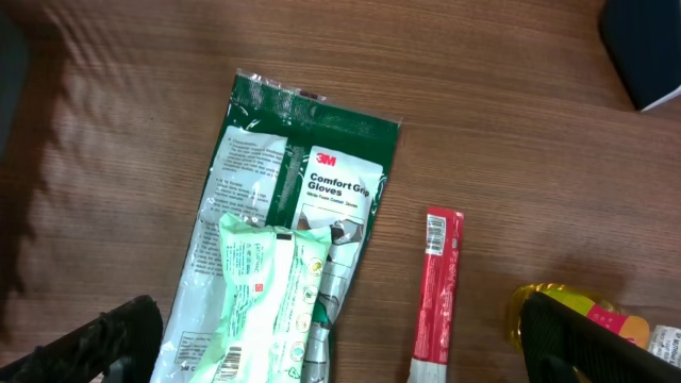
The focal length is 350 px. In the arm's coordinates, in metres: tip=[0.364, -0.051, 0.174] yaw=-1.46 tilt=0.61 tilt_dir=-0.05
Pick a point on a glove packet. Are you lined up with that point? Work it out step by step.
Glove packet: pixel (320, 192)
Going straight down, the gripper lands at: (316, 270)
Error right in the picture ~ 0.002 m
Error up in the picture ~ 0.058 m
Picture right, in the arm's axes = (cos(yaw), sin(yaw)) = (cos(-1.46), sin(-1.46)) = (0.111, -0.994)
Picture up, in the arm's axes = (-sin(yaw), cos(yaw)) = (0.994, 0.111)
Move = error right * picture right + error up * picture up = 0.002 * (0.111, -0.994) + 0.058 * (0.994, 0.111) = (0.058, 0.004) m
New position = tip + move = (0.364, -0.051) + (0.058, 0.004) = (0.422, -0.047) m
Length of the move = sqrt(0.058**2 + 0.004**2) = 0.058 m
Lined up (within 0.02 m)? 0.058 >= 0.02, so no
